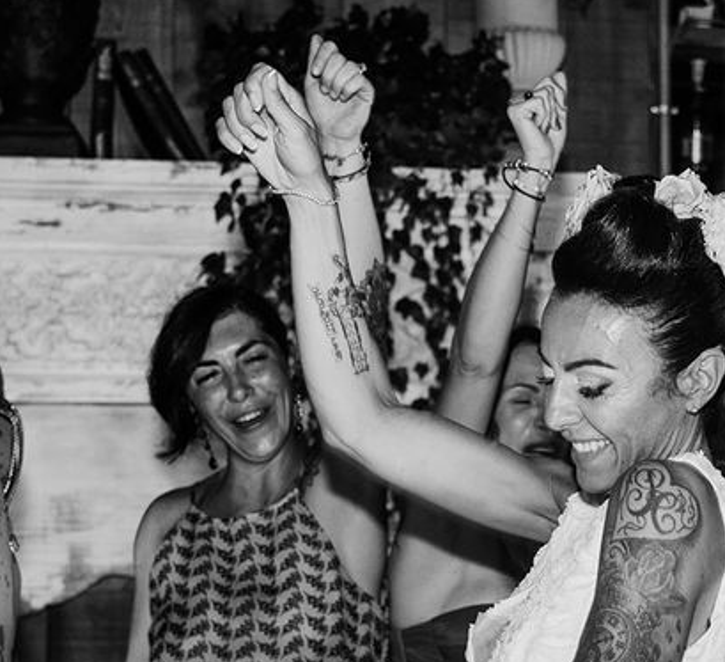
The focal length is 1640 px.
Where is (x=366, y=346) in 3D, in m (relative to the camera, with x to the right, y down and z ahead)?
(0.00, 0.02, 1.75)

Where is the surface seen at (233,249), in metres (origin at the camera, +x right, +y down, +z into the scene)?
(-0.26, -0.17, 3.37)

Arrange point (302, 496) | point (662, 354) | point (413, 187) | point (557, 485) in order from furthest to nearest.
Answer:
point (413, 187) > point (302, 496) > point (557, 485) > point (662, 354)

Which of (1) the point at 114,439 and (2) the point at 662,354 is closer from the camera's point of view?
(2) the point at 662,354

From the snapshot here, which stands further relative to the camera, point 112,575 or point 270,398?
point 112,575

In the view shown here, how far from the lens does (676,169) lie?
3.88m

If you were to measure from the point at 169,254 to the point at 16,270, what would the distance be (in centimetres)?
30

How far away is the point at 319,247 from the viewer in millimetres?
1709

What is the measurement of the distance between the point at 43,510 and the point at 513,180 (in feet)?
5.53

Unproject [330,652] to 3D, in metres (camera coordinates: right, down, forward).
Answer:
(-0.05, 0.47, 2.40)

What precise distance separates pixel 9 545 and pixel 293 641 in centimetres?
43

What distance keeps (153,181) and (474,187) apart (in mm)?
644

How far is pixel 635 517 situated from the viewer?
4.49ft

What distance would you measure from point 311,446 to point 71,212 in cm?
96

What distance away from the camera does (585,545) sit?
1.49 metres

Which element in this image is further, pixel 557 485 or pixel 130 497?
pixel 130 497

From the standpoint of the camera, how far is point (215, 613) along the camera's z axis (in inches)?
96.2

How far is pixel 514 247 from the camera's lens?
2.04 metres

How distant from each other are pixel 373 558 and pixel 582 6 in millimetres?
1783

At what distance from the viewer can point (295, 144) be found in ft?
5.48

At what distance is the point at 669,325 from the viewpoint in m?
1.49

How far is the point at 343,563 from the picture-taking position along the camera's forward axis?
247 cm

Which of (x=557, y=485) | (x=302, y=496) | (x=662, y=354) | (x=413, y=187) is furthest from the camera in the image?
(x=413, y=187)
